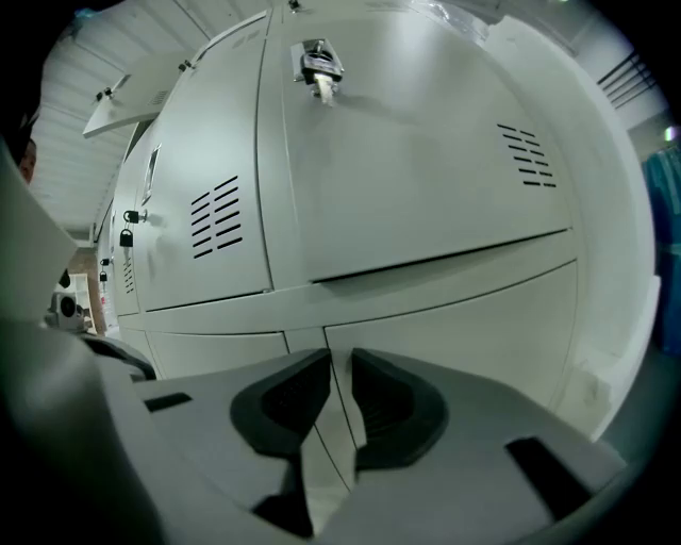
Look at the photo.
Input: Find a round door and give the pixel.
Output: I don't see a round door.
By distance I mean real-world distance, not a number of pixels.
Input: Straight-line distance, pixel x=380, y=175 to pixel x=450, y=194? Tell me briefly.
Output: Somewhere around 46 millimetres.
